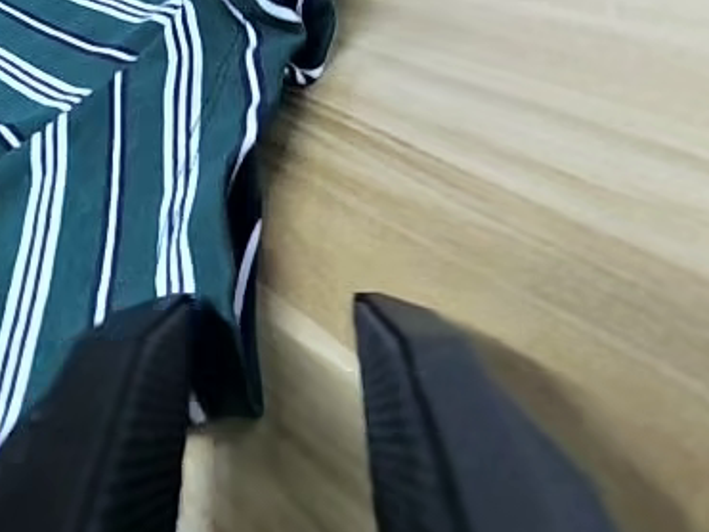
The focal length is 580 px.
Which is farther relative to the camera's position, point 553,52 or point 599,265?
point 553,52

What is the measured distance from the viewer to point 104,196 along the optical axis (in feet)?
0.438

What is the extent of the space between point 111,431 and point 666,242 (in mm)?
97

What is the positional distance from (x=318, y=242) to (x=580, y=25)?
79mm

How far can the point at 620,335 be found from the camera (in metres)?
0.103

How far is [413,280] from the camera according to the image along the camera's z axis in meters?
0.117

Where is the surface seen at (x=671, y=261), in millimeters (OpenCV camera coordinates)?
(54, -1, 108)

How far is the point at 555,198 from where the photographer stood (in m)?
0.120

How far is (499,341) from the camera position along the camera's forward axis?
0.107 meters

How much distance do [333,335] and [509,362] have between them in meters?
0.032

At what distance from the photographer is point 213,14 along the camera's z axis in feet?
0.484

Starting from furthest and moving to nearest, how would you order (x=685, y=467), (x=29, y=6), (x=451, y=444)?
(x=29, y=6) > (x=685, y=467) > (x=451, y=444)

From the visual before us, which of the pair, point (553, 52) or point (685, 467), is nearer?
point (685, 467)

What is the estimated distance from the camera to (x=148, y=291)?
0.118 metres

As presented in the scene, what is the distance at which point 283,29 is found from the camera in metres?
0.144

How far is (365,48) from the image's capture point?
0.501 feet

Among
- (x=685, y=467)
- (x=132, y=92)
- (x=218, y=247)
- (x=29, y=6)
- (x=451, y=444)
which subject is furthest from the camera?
(x=29, y=6)

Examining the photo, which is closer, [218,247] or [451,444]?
[451,444]

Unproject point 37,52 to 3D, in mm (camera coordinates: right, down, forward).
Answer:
(-109, -74, 187)

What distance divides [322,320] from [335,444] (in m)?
0.024

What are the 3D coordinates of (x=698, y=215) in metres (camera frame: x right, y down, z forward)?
(0.060, -0.009, 0.112)

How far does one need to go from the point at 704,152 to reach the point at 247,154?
0.292 ft

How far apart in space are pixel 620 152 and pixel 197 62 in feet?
0.324
